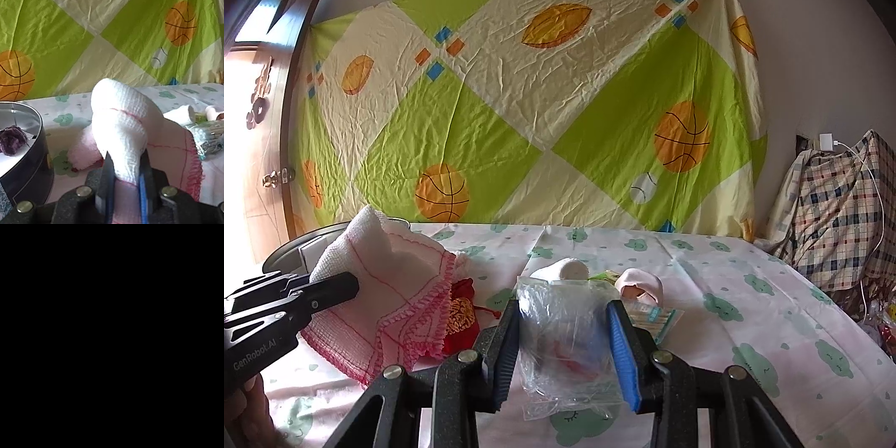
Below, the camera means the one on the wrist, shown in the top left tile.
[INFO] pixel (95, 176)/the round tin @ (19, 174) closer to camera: pixel (95, 176)
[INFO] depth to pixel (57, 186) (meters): 0.213
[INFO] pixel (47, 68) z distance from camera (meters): 0.486
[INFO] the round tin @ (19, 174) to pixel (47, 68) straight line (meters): 0.390
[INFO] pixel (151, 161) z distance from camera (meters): 0.125
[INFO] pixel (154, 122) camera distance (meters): 0.132
